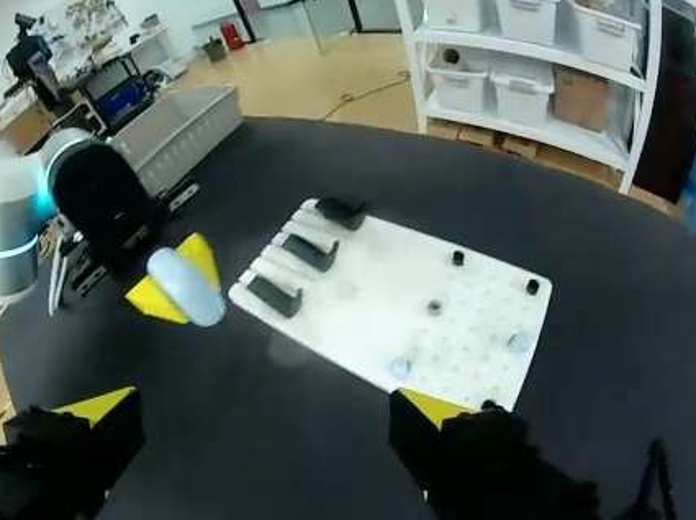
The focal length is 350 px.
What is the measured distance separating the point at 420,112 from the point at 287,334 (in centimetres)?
167.8

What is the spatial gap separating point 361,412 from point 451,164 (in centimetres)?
32.0

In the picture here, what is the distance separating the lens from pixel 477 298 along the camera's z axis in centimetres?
30.0

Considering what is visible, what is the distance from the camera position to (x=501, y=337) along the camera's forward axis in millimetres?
273

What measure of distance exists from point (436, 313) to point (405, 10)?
1.499 metres

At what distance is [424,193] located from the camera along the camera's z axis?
1.312 feet

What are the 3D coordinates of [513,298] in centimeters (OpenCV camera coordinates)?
(15.4, 3.3, 29.2)

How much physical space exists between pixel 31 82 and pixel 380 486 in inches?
104.23

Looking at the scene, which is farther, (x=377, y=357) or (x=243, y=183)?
(x=243, y=183)

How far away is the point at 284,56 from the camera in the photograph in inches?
119.00

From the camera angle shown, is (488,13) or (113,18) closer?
(488,13)

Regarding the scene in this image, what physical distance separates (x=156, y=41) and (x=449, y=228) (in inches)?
187.75

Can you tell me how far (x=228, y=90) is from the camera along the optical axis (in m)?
0.559

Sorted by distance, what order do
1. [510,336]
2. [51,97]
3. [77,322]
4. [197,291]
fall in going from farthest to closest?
1. [51,97]
2. [77,322]
3. [510,336]
4. [197,291]

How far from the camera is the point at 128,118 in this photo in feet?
9.918

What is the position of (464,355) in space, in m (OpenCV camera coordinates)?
(0.099, 0.077, 0.271)

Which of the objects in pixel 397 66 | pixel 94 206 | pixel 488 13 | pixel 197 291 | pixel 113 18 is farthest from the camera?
pixel 113 18

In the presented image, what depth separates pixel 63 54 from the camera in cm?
236.9

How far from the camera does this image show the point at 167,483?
0.777 ft

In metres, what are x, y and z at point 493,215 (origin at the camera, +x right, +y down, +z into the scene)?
(0.164, -0.050, 0.361)

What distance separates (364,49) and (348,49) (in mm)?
177

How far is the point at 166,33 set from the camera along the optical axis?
3.375 meters

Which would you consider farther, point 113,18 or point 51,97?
point 113,18
